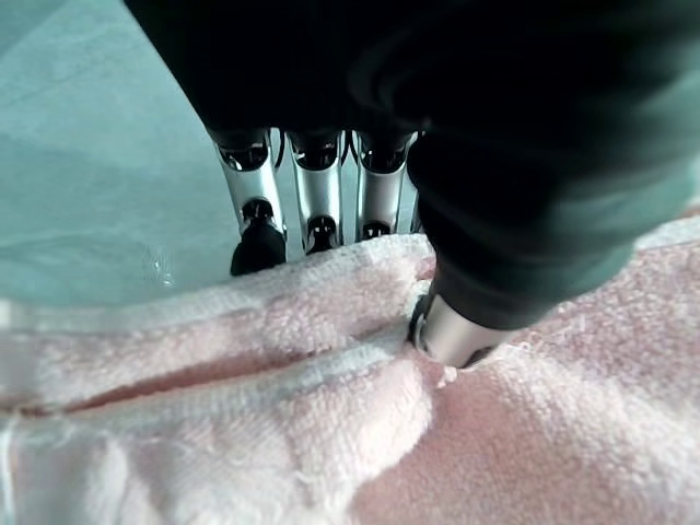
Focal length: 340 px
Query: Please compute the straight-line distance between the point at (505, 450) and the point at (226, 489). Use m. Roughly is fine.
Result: about 0.10 m
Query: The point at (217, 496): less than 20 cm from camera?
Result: yep
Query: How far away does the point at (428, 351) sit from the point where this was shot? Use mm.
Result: about 114 mm
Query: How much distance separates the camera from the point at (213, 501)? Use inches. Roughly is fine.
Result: about 4 in
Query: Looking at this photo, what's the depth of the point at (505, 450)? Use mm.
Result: about 123 mm
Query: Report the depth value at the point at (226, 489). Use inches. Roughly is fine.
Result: about 4 in
